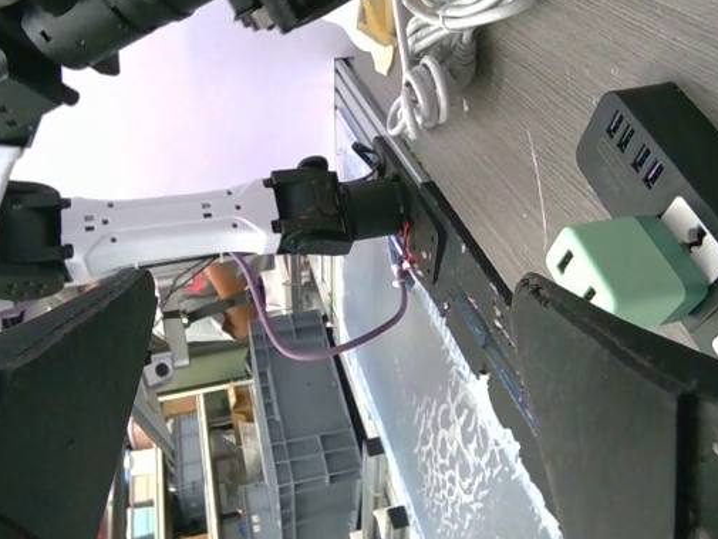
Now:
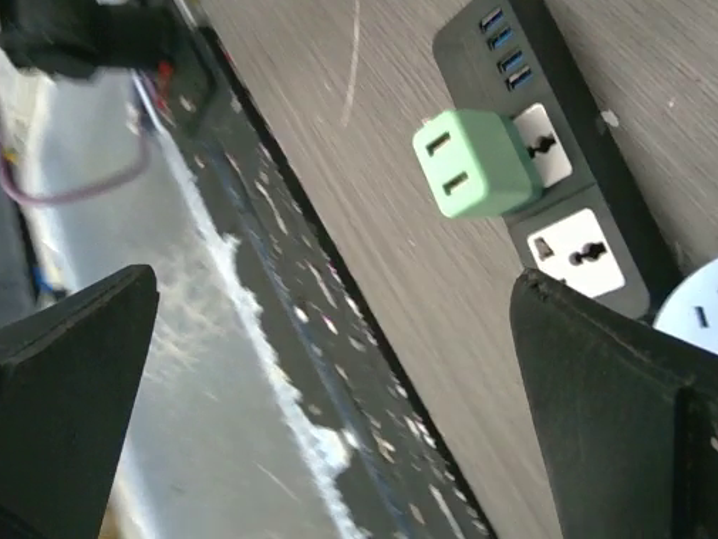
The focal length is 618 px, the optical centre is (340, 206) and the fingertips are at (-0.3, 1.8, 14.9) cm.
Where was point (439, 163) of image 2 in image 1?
[571, 281]
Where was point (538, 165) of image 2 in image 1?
[697, 260]
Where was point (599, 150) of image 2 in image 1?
out of view
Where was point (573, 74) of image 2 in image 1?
out of view
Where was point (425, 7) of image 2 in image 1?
[581, 122]
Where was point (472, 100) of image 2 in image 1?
[621, 205]
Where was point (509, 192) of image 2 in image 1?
[659, 298]
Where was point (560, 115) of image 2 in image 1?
[702, 204]
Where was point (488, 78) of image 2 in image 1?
[629, 181]
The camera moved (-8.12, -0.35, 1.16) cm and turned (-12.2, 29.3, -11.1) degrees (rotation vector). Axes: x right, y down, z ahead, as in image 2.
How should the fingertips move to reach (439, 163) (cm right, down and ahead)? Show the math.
Match in image 1: (571, 281)
Lens distortion: small
With the camera's turn undone = (571, 281) rotated by (12.2, -29.3, 11.1) degrees = (240, 157)
Disparity in x = 240 - 439 = -199 px
Pixels from centre = 240 - 340 = -100 px
Depth = (focal length × move right - pixels from centre × move ahead) / disparity = (618 × (-8.12) - (-100) × 1.16) / (-199) = (-5018.16 - (-116)) / (-199) = -4902.16 / (-199) = 24.6 cm
Right of the camera = (x - centre x) × depth / focal length = (439 - 340) × 24.6 / 618 = 3.9 cm
Down from the camera = (y - centre y) × depth / focal length = (163 - 206) × 24.6 / 618 = -1.7 cm
Offset = (right, down, depth) - fingertips = (3.9, -1.7, 24.6) - (-0.3, 1.8, 14.9) = (4.2, -3.5, 9.7) cm
If I closed now, would that point be between the fingertips? no
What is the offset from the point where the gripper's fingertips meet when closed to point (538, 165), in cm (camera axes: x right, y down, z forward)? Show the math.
Match in image 1: (697, 260)
Lens distortion: small
With the camera's turn undone = (697, 260) rotated by (12.2, -29.3, 11.1) degrees = (346, 158)
Disparity in x = 346 - 538 = -192 px
Pixels from centre = 346 - 340 = 6 px
Depth = (focal length × move right - pixels from centre × move ahead) / disparity = (618 × (-8.12) - 6 × 1.16) / (-192) = (-5018.16 - 6.96) / (-192) = -5025.12 / (-192) = 26.2 cm
Right of the camera = (x - centre x) × depth / focal length = (538 - 340) × 26.2 / 618 = 8.4 cm
Down from the camera = (y - centre y) × depth / focal length = (165 - 206) × 26.2 / 618 = -1.7 cm
Offset = (right, down, depth) - fingertips = (8.4, -1.7, 26.2) - (-0.3, 1.8, 14.9) = (8.7, -3.5, 11.3) cm
If I closed now, would that point be between the fingertips? no
